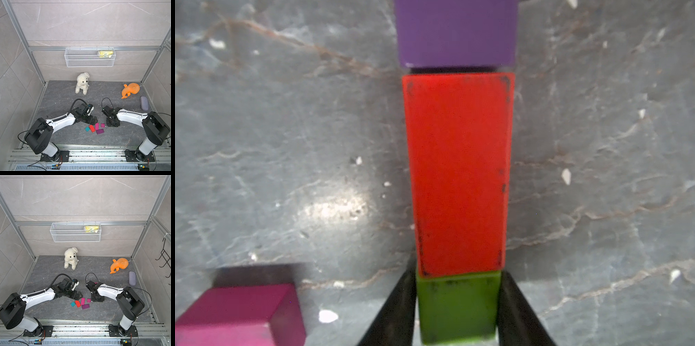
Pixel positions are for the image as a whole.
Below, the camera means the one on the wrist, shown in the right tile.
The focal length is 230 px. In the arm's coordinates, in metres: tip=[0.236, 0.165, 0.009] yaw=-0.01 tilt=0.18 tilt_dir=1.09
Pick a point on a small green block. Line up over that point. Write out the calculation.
Small green block: pixel (457, 306)
Spot straight below the gripper: (461, 280)
Gap right in the picture ≈ -0.002 m
Gap up in the picture ≈ 0.004 m
Picture right, in the arm's axes = (cos(yaw), sin(yaw)) = (cos(-0.01), sin(-0.01)) = (1.000, -0.010)
Picture up, in the arm's axes = (-sin(yaw), cos(yaw)) = (0.010, 1.000)
Move = gap right · picture right + gap up · picture up = -0.002 · (1.000, -0.010) + 0.004 · (0.010, 1.000) = (-0.002, 0.004) m
Goal = tip + move = (0.236, 0.165) + (-0.002, 0.004) = (0.234, 0.169) m
Distance to move = √((-0.002)² + 0.004²) = 0.004 m
Lined up before the move (within 0.02 m)? 0.004 < 0.02, so yes
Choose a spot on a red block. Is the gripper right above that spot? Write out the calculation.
Red block: pixel (459, 174)
Spot straight below the gripper: (461, 280)
Gap right in the picture ≈ -0.002 m
Gap up in the picture ≈ 0.051 m
Picture right, in the arm's axes = (cos(yaw), sin(yaw)) = (cos(-0.01), sin(-0.01)) = (1.000, -0.010)
Picture up, in the arm's axes = (-sin(yaw), cos(yaw)) = (0.010, 1.000)
Move = gap right · picture right + gap up · picture up = -0.002 · (1.000, -0.010) + 0.051 · (0.010, 1.000) = (-0.001, 0.051) m
Goal = tip + move = (0.236, 0.165) + (-0.001, 0.051) = (0.235, 0.216) m
Distance to move = √((-0.001)² + 0.051²) = 0.051 m
Lined up (within 0.02 m)? 0.051 ≥ 0.02, so no
